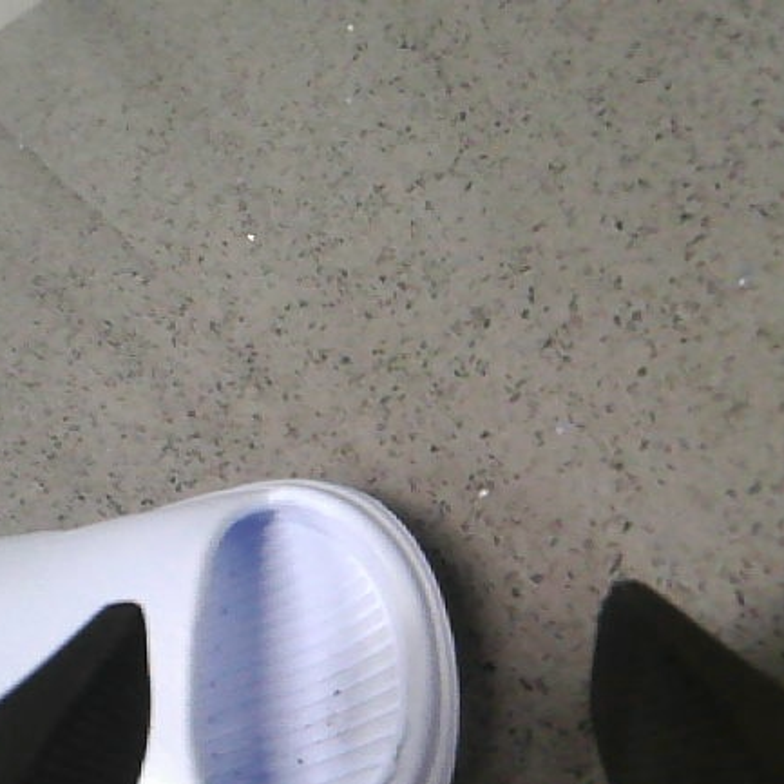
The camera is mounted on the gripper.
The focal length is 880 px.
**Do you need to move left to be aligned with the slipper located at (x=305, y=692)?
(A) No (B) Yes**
(B)

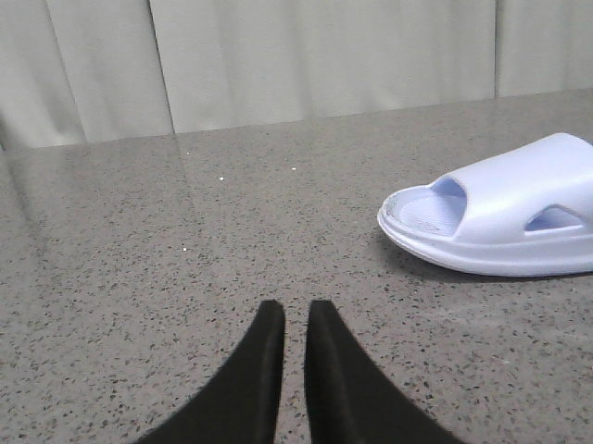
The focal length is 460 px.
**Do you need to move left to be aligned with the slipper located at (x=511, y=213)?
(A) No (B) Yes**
(A)

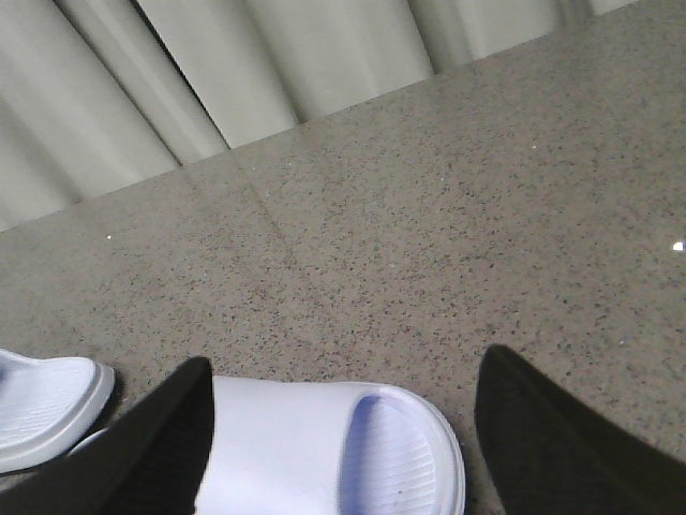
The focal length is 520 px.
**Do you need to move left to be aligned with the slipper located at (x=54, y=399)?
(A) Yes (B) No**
(A)

